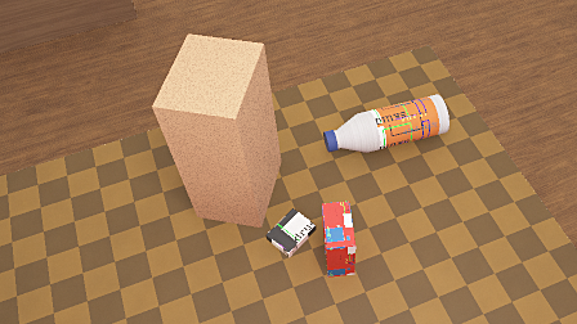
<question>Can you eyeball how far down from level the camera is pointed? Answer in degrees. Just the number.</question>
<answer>55</answer>
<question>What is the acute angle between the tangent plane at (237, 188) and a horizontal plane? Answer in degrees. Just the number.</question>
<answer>90</answer>
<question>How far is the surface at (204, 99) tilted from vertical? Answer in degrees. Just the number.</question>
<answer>90</answer>
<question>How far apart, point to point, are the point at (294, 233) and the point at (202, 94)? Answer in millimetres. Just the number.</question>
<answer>238</answer>
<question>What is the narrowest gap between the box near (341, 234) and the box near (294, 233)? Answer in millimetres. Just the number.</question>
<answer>12</answer>
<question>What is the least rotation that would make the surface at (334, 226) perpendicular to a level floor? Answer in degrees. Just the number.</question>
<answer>90</answer>
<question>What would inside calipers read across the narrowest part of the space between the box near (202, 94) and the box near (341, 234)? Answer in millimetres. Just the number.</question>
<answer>83</answer>
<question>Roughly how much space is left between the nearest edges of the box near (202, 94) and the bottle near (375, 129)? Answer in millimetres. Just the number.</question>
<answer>66</answer>
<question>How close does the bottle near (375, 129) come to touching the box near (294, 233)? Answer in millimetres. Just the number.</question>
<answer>97</answer>
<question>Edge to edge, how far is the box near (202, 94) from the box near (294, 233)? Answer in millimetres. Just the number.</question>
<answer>17</answer>
